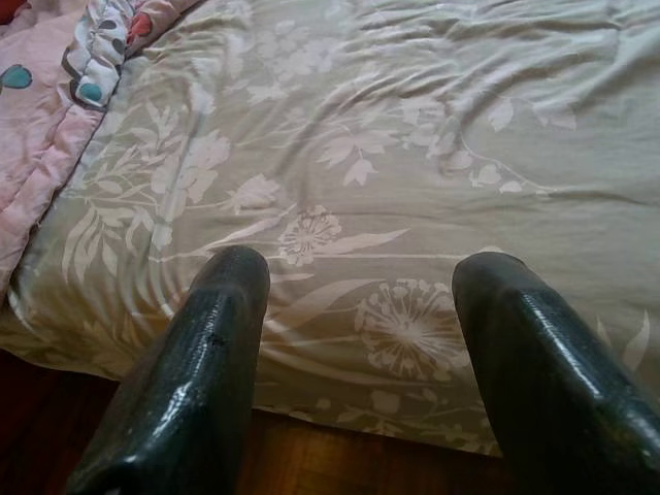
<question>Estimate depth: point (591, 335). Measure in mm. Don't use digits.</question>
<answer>sixty-three millimetres</answer>
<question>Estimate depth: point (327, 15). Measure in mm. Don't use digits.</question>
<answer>five hundred thirty-three millimetres</answer>
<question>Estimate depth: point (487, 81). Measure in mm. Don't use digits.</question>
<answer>three hundred ninety-one millimetres</answer>
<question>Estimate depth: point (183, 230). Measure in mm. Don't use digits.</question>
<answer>four hundred ten millimetres</answer>
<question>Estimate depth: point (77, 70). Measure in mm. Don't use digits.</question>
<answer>five hundred sixty-one millimetres</answer>
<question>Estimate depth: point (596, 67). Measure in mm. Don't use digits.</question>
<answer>three hundred sixty-one millimetres</answer>
